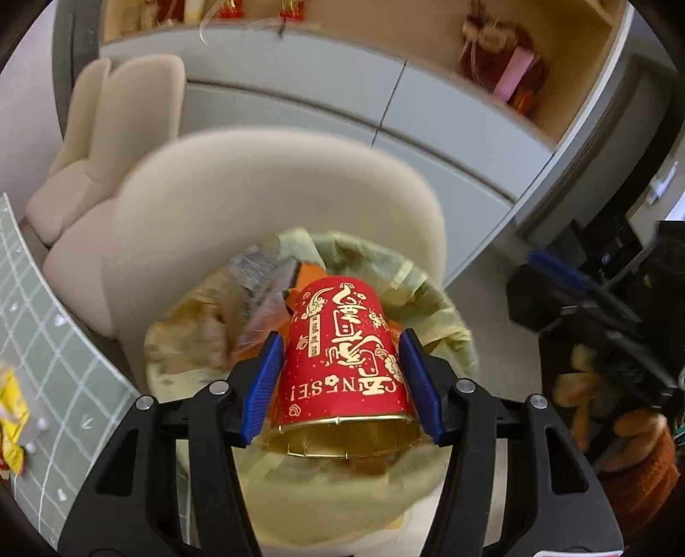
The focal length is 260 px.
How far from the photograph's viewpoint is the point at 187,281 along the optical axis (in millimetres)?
200

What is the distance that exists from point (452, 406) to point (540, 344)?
1936 millimetres

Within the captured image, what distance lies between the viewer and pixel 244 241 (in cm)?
21.3

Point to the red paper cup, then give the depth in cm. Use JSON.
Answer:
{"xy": [343, 369], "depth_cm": 9.2}

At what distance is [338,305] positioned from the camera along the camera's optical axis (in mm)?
120

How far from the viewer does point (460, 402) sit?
67 mm

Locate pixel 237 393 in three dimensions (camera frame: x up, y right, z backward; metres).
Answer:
(-0.039, -0.033, -0.074)

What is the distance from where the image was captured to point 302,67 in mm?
483

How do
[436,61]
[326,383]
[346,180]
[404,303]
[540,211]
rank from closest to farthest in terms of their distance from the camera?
[326,383], [346,180], [404,303], [436,61], [540,211]

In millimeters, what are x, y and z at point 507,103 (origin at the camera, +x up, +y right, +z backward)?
(487, 480, -526)

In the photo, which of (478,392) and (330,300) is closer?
(478,392)

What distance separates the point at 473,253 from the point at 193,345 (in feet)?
2.62

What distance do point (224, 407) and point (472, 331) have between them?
1429 millimetres

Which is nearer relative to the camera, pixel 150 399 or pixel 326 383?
pixel 150 399

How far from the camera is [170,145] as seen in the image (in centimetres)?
16.1

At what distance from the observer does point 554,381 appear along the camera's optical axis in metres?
1.13

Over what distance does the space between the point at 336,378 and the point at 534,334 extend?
1903 millimetres

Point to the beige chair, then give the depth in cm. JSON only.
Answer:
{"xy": [240, 202], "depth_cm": 19.9}

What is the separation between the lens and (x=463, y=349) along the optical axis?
19.8 centimetres
